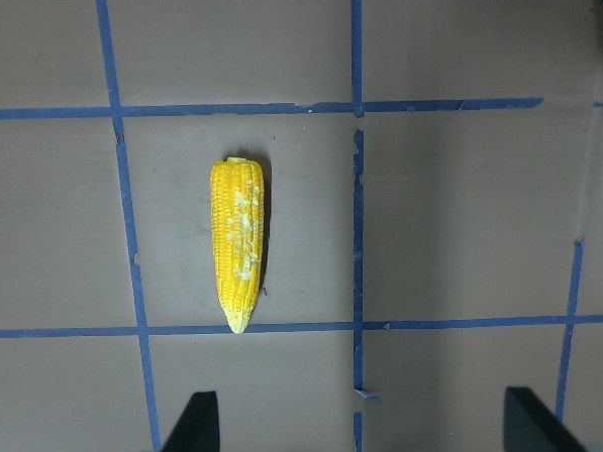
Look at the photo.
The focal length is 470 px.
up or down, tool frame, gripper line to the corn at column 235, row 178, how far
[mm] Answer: 77 millimeters up
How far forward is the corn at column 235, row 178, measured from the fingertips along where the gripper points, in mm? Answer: 282 millimeters
